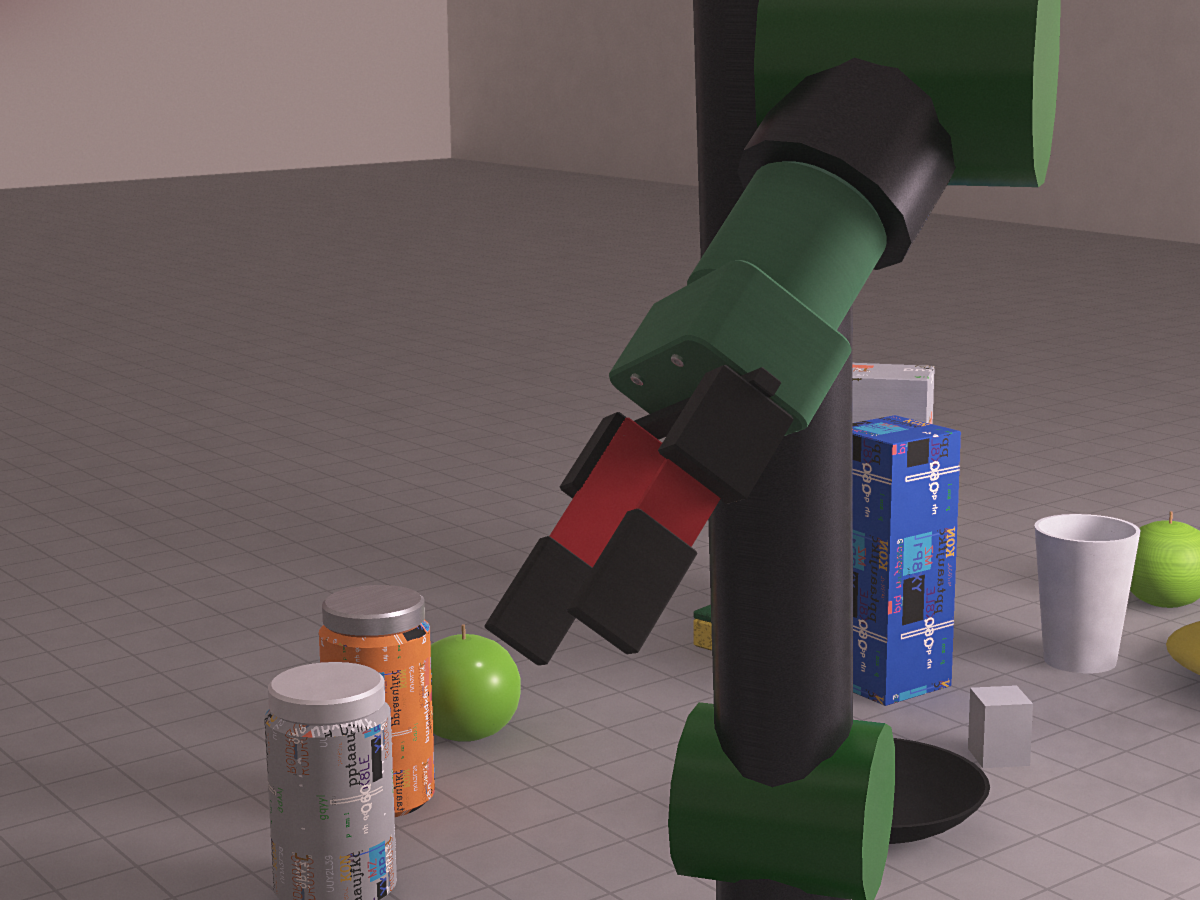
Question: Let me know how far beyond the cup at [1084, 588] the spot at pixel [993, 426] sits along the viewing direction. Use a full sentence.
Answer: From the camera, the spot at pixel [993, 426] is more distant than the cup at [1084, 588] by 2.8 ft.

Question: I'd like the distance from the camera to the jar at [330, 783]. Use a full sentence.
Answer: The camera's distance to the jar at [330, 783] comes out to 3.5 ft.

Question: What distance separates the box at [903, 557] from the camera? Use a full sentence.
Answer: Seen from the camera, the box at [903, 557] lies at a depth of 4.5 ft.

